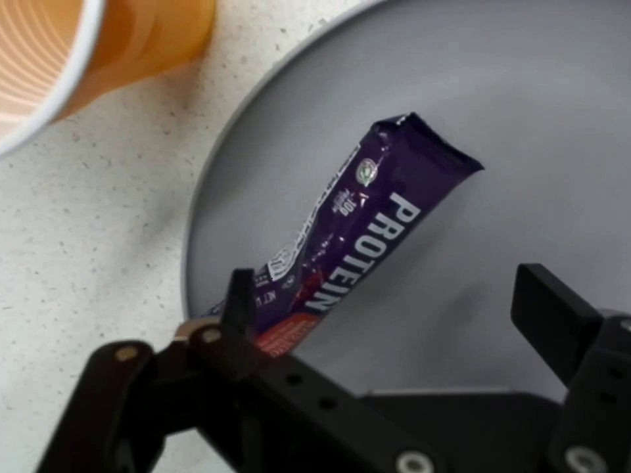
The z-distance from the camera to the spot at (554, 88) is 18.3 cm.
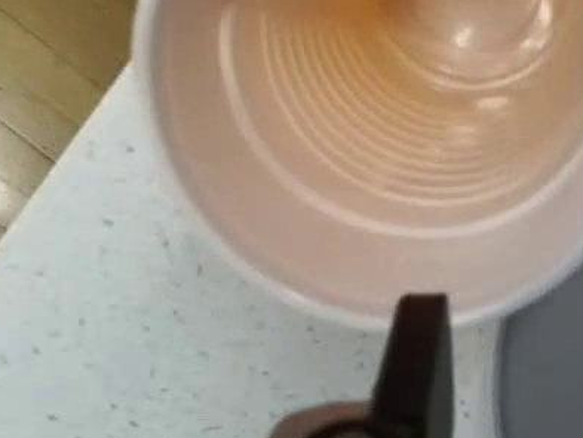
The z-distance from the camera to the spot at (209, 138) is 22.7 cm.
